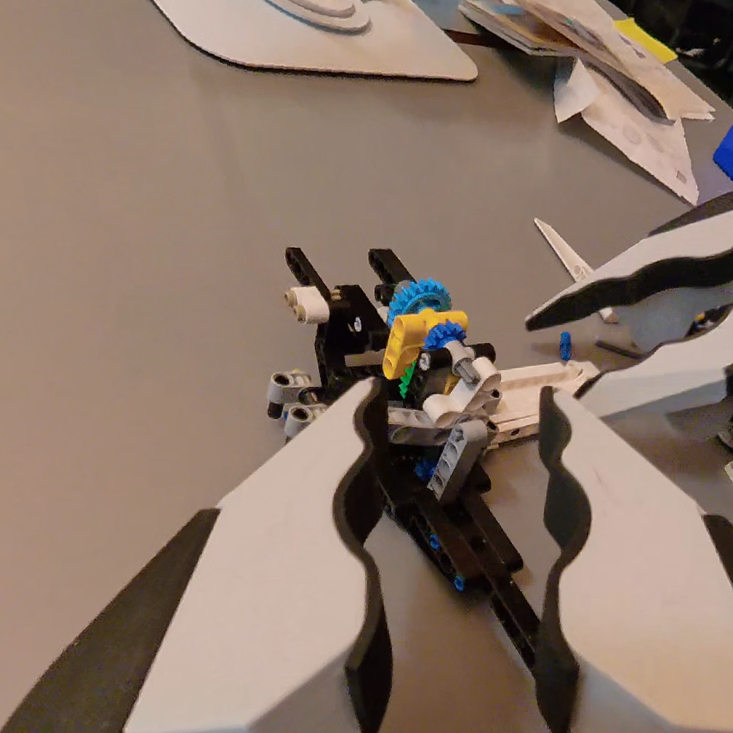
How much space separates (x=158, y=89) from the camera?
1.090ft

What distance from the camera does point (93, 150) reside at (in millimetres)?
287

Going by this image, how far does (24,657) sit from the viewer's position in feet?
0.496

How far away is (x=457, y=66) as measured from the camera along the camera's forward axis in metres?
0.469

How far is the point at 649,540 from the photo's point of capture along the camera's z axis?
0.078 m

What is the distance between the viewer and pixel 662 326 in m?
0.264

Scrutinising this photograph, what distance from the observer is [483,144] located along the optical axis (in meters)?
0.412

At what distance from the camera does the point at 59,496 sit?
18.1 cm
